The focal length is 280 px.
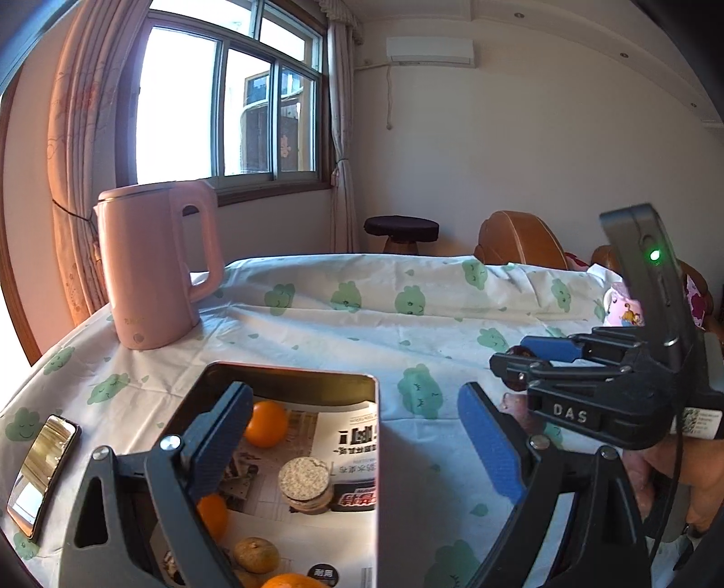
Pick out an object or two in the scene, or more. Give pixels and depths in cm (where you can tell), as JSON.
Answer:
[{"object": "phone", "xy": [43, 471]}, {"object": "pink kettle", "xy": [159, 267], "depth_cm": 28.5}]

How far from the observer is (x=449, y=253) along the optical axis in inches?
95.74

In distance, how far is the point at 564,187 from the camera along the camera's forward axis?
176.3cm

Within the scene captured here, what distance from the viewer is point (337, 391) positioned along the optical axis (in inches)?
8.87

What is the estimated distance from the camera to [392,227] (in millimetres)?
1970

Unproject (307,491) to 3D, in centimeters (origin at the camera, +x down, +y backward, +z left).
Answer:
(10.7, -13.7, 2.7)

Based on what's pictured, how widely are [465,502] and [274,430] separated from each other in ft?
0.494

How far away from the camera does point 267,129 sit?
148.9 centimetres

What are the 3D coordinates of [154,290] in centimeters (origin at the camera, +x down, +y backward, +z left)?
(-2.5, -28.8, 25.5)

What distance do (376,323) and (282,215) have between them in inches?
60.83

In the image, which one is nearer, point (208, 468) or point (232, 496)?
point (208, 468)

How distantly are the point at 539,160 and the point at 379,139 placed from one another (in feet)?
4.842

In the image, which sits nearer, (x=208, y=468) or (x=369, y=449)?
(x=208, y=468)

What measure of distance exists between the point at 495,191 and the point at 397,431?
8.117 feet

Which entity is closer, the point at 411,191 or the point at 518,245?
the point at 518,245

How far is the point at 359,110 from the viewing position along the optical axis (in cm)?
209.6

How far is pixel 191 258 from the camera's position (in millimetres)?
1098

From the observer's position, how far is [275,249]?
5.565 ft
